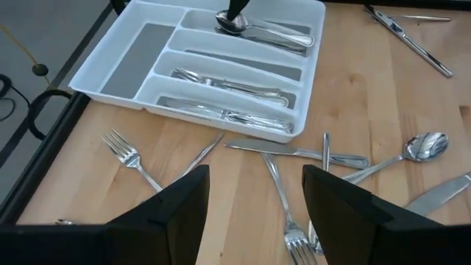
If a scanner swept across the photo starting from its left edge, which would it reach first, the silver fork located at (x=125, y=152) or the spoon located at (x=427, y=144)?
the silver fork

If the silver fork located at (x=125, y=152) were packed so it is in the same image column as the knife located at (x=252, y=144), would that mean pushing it right?
yes

